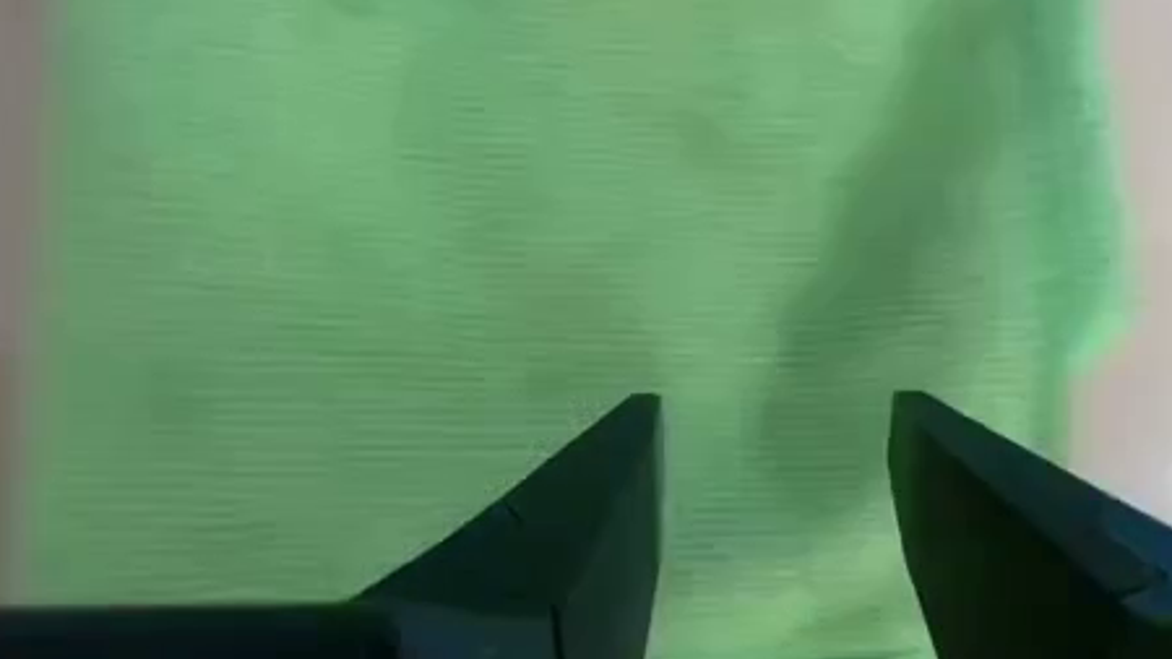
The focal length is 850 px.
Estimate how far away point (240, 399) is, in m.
0.11
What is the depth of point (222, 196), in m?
0.12
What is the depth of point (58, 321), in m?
0.11
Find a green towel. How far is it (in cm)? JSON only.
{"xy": [579, 108], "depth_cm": 12.7}
